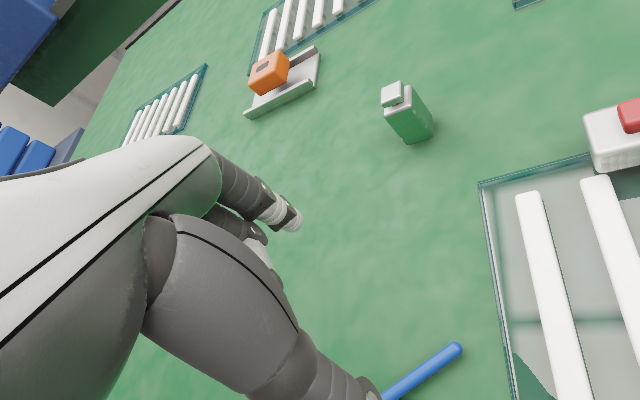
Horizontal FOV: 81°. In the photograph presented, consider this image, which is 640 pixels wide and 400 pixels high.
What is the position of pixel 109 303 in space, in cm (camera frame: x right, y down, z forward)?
(-3.5, 1.7, 6.3)

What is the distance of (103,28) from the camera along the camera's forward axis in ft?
6.035

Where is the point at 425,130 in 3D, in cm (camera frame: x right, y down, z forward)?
(9.6, -6.3, 34.2)

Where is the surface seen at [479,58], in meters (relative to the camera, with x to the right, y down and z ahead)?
(0.153, -0.136, 0.361)

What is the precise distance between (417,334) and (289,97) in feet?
1.210

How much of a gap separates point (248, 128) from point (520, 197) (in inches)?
16.56

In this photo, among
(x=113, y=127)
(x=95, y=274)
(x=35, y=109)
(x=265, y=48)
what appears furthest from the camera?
(x=35, y=109)

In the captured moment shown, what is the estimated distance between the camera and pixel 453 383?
248mm

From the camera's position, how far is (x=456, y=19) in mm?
405

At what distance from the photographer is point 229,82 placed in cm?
71.2

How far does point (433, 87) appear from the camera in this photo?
0.381 metres

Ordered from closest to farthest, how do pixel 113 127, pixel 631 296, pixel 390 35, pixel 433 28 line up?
pixel 631 296
pixel 433 28
pixel 390 35
pixel 113 127

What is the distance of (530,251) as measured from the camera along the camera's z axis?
244 millimetres

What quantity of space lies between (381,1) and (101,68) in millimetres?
3220

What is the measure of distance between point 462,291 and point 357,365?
0.100 metres

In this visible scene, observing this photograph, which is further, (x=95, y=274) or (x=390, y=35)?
(x=390, y=35)

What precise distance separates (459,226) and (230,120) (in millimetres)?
455

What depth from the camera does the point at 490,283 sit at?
0.262m

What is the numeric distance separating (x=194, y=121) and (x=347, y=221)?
19.07 inches

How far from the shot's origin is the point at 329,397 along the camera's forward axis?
4.07 inches

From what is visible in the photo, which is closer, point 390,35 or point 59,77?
point 390,35

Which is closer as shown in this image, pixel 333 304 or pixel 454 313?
pixel 454 313

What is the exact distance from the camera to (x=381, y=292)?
311 mm
